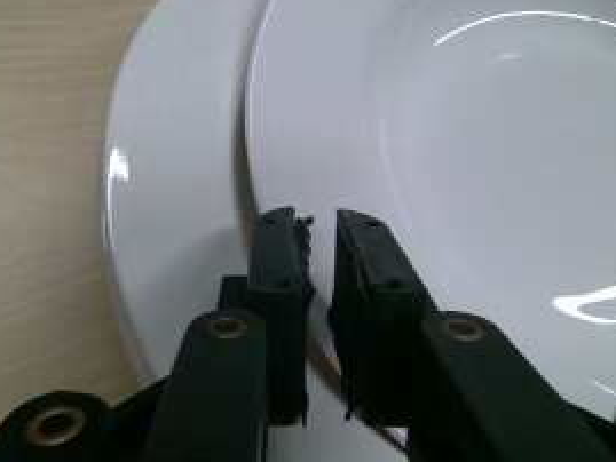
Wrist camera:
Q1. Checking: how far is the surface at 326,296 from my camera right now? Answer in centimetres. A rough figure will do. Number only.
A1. 10

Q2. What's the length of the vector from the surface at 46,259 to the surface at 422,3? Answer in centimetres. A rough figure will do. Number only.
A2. 14

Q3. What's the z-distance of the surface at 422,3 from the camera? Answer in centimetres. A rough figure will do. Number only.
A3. 16

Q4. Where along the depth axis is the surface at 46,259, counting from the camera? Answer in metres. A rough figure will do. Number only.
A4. 0.13

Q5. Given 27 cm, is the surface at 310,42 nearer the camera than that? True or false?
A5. True

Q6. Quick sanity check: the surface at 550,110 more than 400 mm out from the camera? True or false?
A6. False

